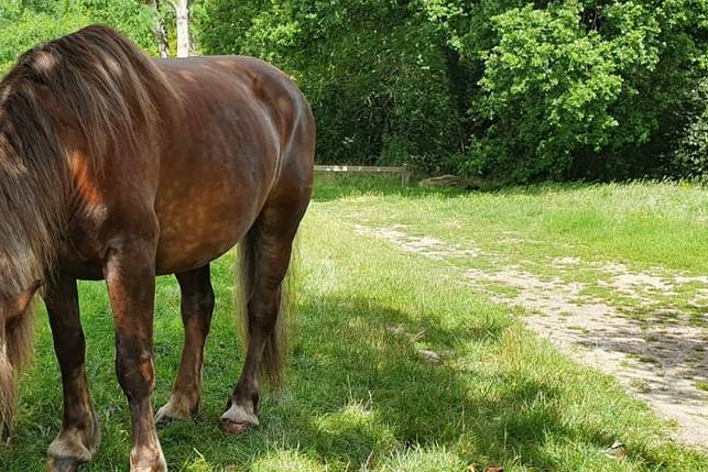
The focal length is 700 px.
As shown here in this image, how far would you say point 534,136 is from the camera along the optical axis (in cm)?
1868

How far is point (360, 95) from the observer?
85.4ft

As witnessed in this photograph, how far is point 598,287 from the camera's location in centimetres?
793

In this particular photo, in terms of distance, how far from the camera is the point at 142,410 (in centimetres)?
288

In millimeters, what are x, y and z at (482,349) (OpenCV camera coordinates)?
(933, 823, 5055)

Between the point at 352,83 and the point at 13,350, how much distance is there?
23.9m

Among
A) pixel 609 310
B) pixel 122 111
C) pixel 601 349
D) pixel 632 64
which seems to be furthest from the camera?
pixel 632 64

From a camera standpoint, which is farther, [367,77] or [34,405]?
[367,77]

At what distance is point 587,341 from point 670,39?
14.2m

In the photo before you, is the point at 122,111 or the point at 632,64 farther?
the point at 632,64

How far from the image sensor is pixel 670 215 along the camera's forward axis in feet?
40.9

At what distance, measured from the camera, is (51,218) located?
2.42 meters

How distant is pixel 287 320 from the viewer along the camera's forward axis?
4.17 m

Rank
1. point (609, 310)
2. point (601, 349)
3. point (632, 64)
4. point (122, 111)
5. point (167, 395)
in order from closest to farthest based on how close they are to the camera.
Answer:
point (122, 111) < point (167, 395) < point (601, 349) < point (609, 310) < point (632, 64)

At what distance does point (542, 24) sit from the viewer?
16228 mm

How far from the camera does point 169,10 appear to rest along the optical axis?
22.8 metres

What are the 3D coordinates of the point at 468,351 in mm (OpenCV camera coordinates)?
(825, 834, 5026)

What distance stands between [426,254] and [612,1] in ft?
35.6

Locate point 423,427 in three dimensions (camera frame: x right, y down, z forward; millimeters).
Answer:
(354, 980, 3556)

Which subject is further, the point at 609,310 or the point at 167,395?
the point at 609,310

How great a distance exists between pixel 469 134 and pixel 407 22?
521 centimetres

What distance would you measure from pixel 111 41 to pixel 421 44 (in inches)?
702

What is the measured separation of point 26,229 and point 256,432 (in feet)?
5.47
